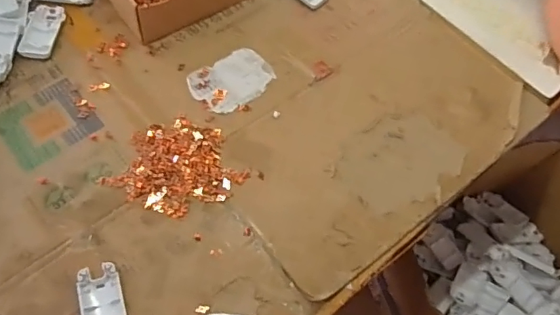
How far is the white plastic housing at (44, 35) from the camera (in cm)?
70.8
